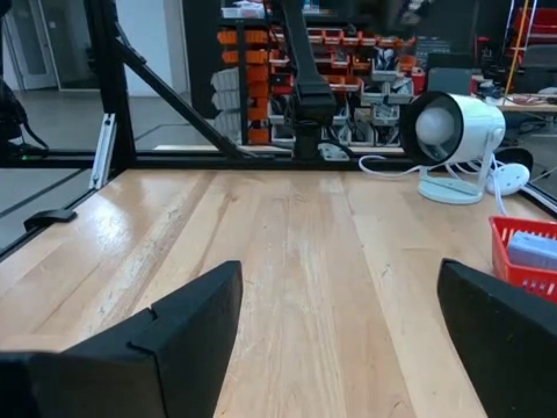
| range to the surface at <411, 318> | 33 cm |
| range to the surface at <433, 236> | 47 cm |
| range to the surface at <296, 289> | 37 cm |
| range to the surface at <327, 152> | 74 cm |
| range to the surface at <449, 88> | 198 cm |
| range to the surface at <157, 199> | 59 cm |
